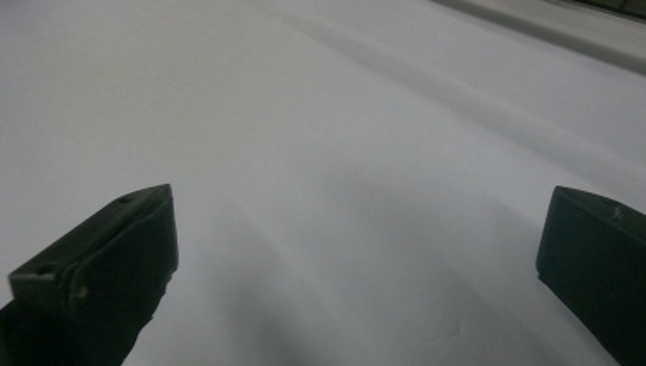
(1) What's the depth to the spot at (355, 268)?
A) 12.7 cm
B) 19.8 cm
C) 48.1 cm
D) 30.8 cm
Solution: A)
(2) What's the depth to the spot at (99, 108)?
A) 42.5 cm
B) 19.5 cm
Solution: B)
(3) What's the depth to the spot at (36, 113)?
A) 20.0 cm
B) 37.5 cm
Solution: A)
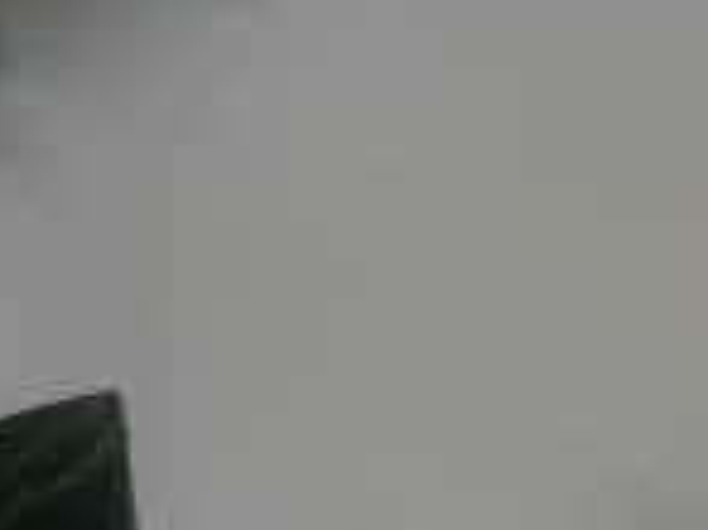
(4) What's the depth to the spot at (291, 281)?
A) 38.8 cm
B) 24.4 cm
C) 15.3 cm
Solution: B)
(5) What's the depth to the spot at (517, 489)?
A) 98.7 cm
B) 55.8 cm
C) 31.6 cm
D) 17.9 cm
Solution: D)
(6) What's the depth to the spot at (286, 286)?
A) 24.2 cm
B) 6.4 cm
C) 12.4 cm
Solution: A)
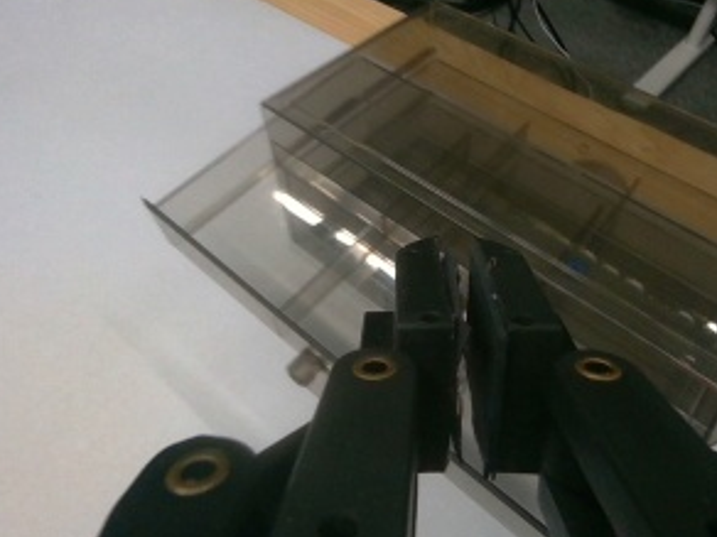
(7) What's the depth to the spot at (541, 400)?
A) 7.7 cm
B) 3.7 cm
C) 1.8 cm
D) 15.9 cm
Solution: A)
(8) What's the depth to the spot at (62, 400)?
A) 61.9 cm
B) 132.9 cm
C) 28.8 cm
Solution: C)
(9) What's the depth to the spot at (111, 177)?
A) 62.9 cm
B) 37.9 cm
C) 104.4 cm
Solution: B)
